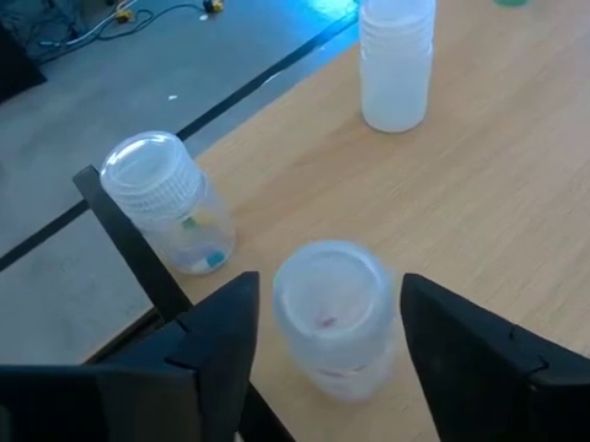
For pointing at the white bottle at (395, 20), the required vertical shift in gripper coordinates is up.
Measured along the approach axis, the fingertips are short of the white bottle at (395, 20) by 0.09 m.
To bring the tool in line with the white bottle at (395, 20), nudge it right.
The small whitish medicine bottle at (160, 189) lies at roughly 0.14 m from the camera.
